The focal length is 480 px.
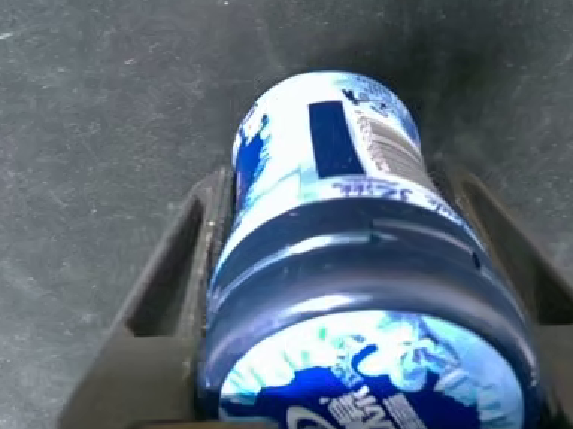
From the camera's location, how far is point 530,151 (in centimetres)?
13.2

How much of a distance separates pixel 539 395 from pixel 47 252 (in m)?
0.131

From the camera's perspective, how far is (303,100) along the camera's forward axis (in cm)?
9.8

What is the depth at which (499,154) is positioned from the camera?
132mm

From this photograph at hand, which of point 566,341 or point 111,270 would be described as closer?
point 566,341

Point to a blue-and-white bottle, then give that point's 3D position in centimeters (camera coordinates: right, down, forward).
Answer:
(355, 276), at (0.8, 0.7, 5.6)

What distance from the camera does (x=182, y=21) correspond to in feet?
0.356

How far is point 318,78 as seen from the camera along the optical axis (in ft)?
0.345

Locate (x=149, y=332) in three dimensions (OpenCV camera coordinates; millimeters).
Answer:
(-22, 19, 78)

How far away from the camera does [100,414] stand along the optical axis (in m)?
0.067

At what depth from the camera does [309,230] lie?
0.062 m

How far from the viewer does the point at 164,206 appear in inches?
5.34

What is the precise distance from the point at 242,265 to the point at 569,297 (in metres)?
0.054

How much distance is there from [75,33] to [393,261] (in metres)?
0.092

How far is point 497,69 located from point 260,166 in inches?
2.78

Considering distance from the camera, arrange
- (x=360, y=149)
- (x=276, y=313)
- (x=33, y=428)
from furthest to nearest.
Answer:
(x=33, y=428) > (x=360, y=149) > (x=276, y=313)

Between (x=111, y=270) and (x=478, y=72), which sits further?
(x=111, y=270)

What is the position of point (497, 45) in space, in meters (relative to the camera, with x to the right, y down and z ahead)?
(0.052, -0.041, 0.115)
